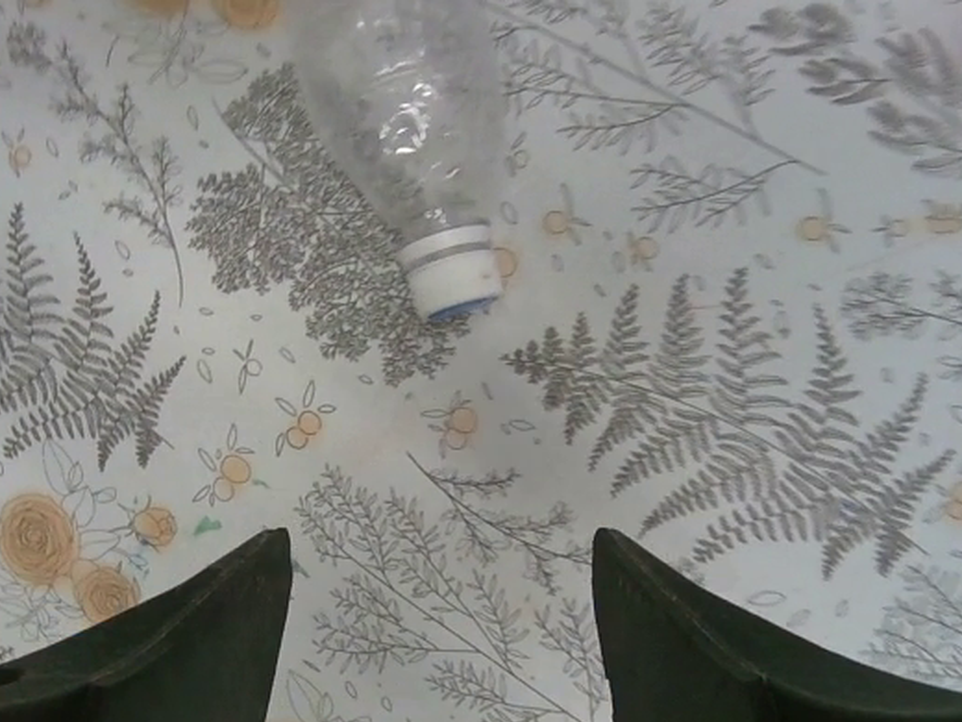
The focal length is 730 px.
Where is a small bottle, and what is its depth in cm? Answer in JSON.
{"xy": [398, 74], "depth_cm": 22.2}
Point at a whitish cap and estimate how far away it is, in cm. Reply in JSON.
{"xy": [452, 269], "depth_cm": 22.7}
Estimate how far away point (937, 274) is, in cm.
24.5
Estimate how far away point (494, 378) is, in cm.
27.2
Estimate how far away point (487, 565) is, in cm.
27.9
